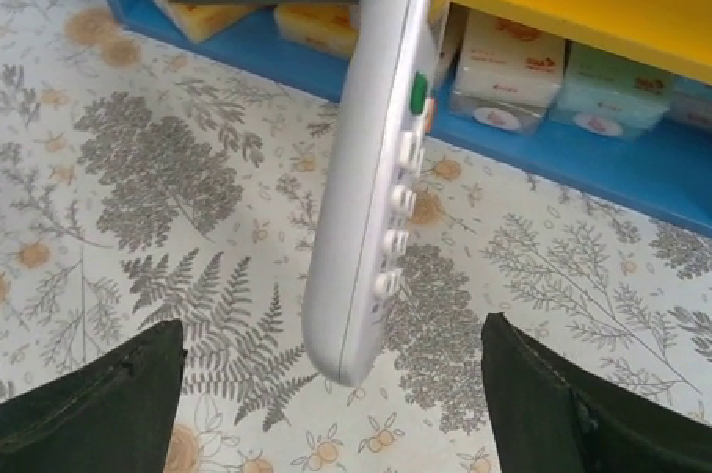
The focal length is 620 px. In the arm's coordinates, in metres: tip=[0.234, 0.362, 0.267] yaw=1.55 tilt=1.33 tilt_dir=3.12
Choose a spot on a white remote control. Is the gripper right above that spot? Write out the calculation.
White remote control: pixel (388, 99)
Where the gripper would land: (332, 335)
Gap right in the picture: about 0.014 m
Gap up in the picture: about 0.047 m
Picture right, in the arm's axes = (cos(yaw), sin(yaw)) = (cos(1.55), sin(1.55)) = (0.021, 1.000)
Picture up, in the arm's axes = (-sin(yaw), cos(yaw)) = (-1.000, 0.021)
Move = gap right * picture right + gap up * picture up = 0.014 * (0.021, 1.000) + 0.047 * (-1.000, 0.021) = (-0.047, 0.015) m
Target = tip + move = (0.234, 0.362) + (-0.047, 0.015) = (0.187, 0.377) m
Length of the move = sqrt((-0.047)^2 + 0.015^2) = 0.049 m
Lined up (within 0.02 m)? 0.049 >= 0.02, so no
